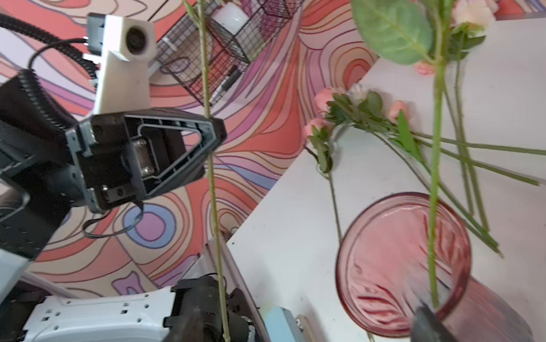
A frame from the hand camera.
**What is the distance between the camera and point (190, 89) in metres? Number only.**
0.67

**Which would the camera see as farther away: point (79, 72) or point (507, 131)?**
point (79, 72)

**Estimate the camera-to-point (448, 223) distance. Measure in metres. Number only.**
0.21

